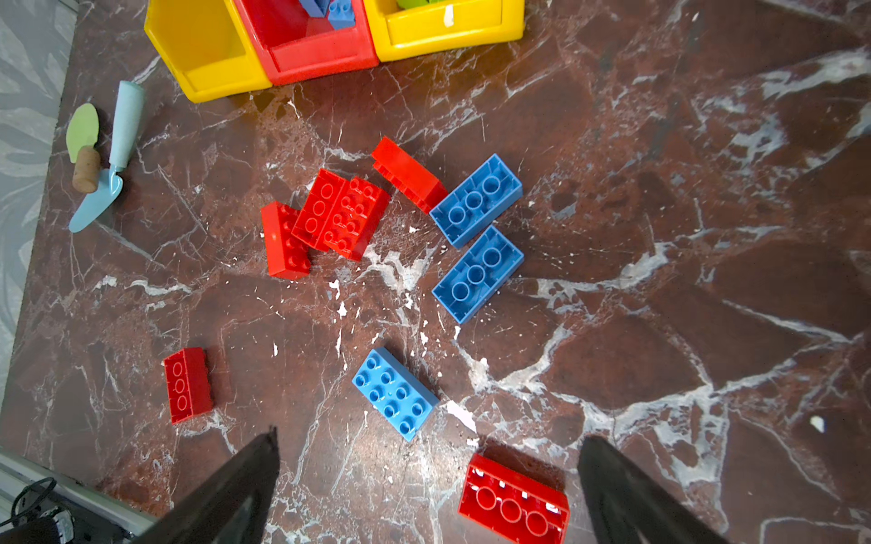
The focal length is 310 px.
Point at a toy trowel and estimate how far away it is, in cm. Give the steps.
Pixel: (131, 95)
Edge pixels: (89, 224), (138, 85)
Span in pixels = sqrt((138 - 89)^2 + (224 - 85)^2) = 147 px
Real span: about 18.1 cm
Depth = focal length * real span / span in pixels = 310 * 18.1 / 147 = 38.2 cm
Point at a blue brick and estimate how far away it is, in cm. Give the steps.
Pixel: (491, 189)
Edge pixels: (443, 232), (511, 172)
Span in pixels = sqrt((511 - 443)^2 + (232 - 172)^2) = 91 px
Real span: about 6.6 cm
Depth = focal length * real span / span in pixels = 310 * 6.6 / 91 = 22.5 cm
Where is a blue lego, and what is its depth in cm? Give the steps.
Pixel: (491, 259)
Edge pixels: (446, 309), (509, 241)
Span in pixels = sqrt((509 - 446)^2 + (309 - 241)^2) = 93 px
Real span: about 6.6 cm
Depth = focal length * real span / span in pixels = 310 * 6.6 / 93 = 22.0 cm
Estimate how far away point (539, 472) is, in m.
0.21
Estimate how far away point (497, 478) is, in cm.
19.9
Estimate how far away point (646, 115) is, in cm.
21.7
